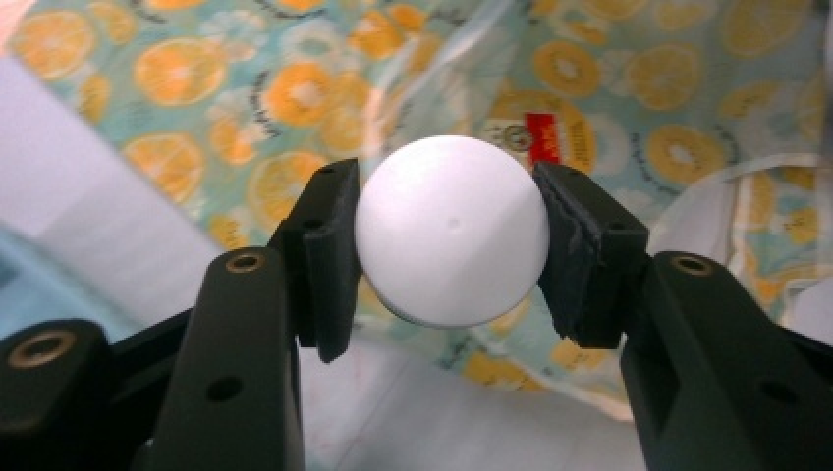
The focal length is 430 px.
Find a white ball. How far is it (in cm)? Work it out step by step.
Location: (452, 226)
Endpoints: (356, 231), (547, 231)
Size in the image = 547 − 356 = 191 px
Physical size ≈ 3.7 cm
Distance = focal length × physical size / size in the image = 430 × 3.7 / 191 = 8.3 cm
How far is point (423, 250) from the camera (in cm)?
7.8
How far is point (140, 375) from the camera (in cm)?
6.2
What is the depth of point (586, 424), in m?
0.217
